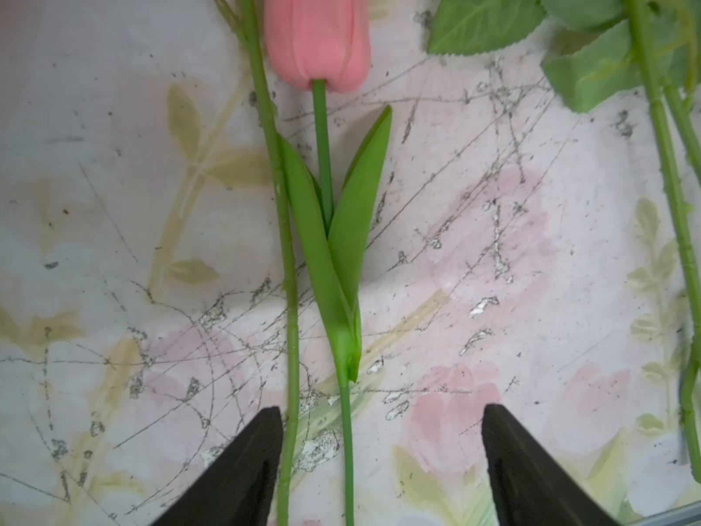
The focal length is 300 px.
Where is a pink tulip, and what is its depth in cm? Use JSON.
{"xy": [316, 31], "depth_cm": 9.1}
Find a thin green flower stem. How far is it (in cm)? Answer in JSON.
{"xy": [640, 30], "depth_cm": 11.4}
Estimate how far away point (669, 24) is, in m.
0.119
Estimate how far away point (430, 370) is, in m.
0.165
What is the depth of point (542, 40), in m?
0.134
